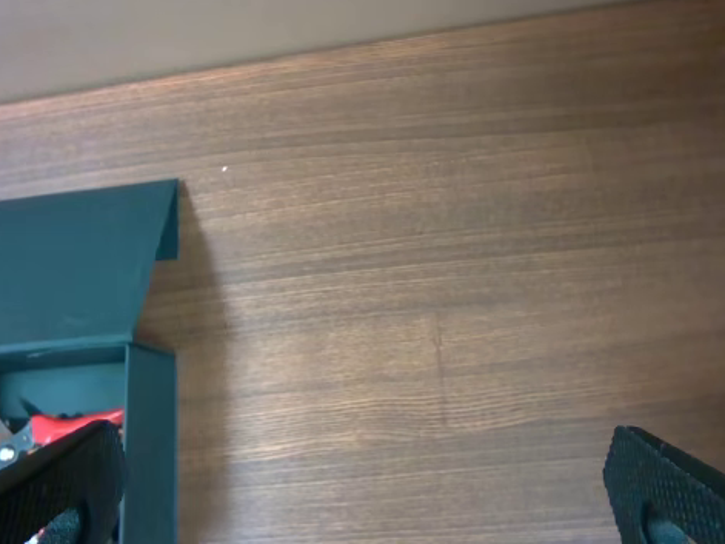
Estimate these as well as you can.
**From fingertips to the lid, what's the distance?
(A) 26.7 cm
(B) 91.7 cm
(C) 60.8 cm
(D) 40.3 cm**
D

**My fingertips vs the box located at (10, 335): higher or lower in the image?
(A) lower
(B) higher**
A

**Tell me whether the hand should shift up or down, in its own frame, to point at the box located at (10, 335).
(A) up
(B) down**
B

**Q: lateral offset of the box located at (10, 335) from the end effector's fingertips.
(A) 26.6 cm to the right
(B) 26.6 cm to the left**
B

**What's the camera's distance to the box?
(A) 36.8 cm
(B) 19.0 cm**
A

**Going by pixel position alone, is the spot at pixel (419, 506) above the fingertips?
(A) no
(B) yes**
A

